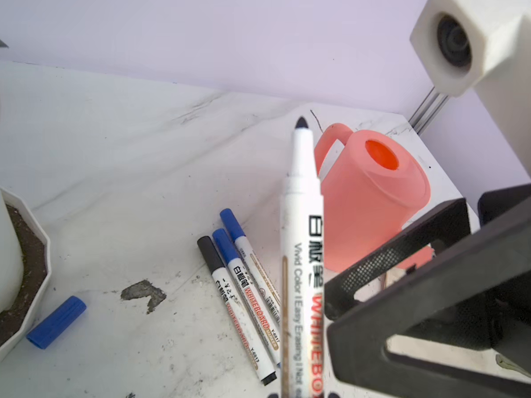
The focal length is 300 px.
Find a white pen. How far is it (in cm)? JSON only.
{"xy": [302, 274], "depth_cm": 8.9}
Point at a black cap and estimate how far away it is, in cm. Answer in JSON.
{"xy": [204, 243], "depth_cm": 28.4}
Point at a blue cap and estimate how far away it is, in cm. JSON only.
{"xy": [56, 322], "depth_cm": 20.3}
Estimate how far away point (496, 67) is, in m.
0.105
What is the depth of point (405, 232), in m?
0.138
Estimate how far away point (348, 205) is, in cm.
28.8
